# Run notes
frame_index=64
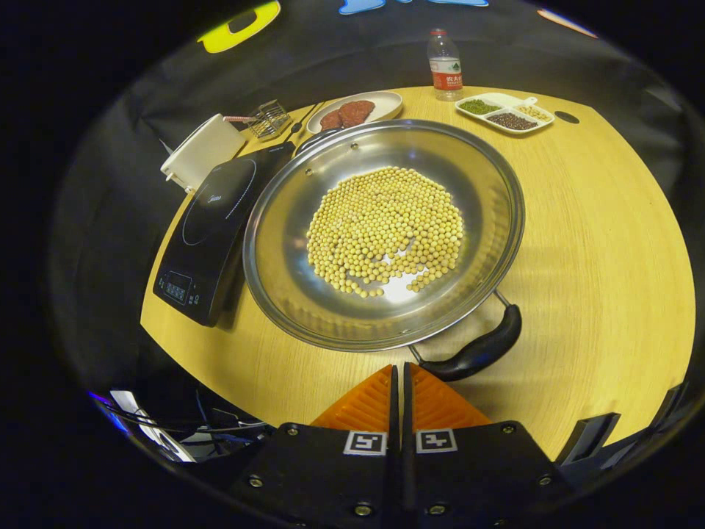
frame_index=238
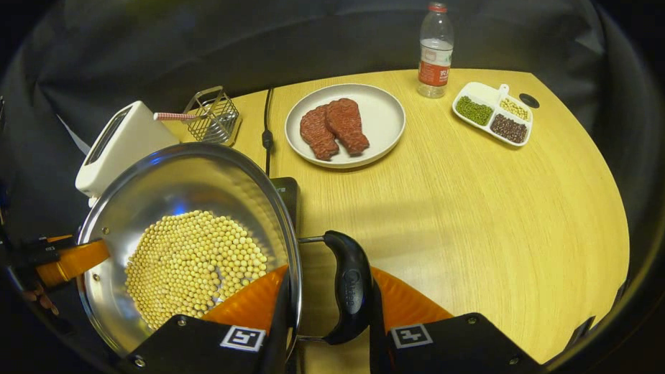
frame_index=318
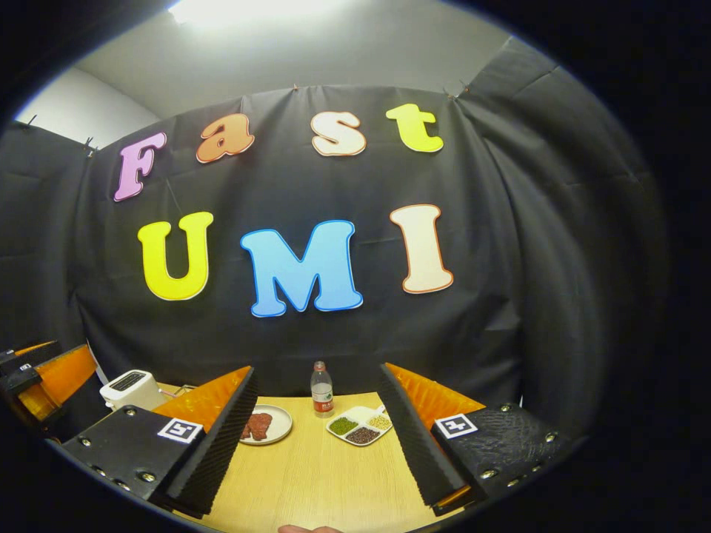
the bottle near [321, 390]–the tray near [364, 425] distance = 17.4 cm
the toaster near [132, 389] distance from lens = 36.4 cm
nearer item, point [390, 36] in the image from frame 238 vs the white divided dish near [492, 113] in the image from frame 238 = The white divided dish near [492, 113] in the image from frame 238
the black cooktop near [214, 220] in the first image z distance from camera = 32.8 cm
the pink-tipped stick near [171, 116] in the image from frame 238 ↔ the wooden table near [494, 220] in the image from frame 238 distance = 55.3 cm
